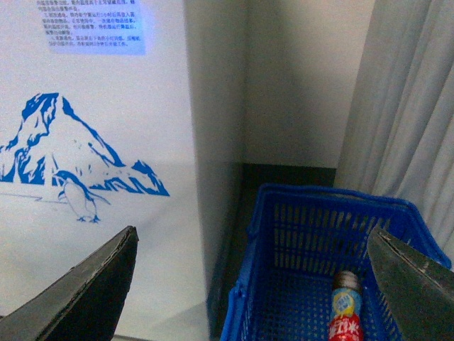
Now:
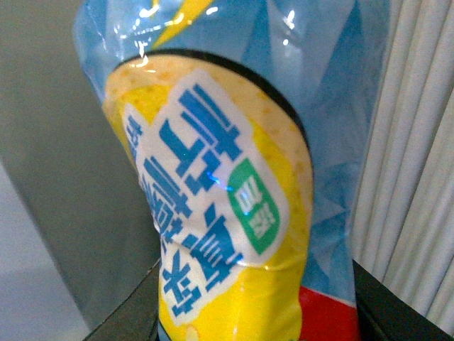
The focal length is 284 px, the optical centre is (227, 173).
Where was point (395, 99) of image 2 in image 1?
out of view
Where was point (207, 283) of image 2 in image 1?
moved
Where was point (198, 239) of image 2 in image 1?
moved
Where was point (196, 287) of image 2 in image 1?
moved
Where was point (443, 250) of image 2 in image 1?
out of view
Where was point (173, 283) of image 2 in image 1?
moved
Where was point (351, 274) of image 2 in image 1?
on the gripper
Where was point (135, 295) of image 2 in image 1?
on the gripper
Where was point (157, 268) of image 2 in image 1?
on the gripper
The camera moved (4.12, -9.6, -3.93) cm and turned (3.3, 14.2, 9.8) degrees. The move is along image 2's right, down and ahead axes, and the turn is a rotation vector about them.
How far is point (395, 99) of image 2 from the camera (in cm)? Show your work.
Same point in image 1: out of view, so can't triangulate
Depth by eye ≈ 38.6 cm
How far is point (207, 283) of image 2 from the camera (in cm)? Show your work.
Same point in image 1: it moved, so can't triangulate
Depth by eye ≈ 6.2 cm
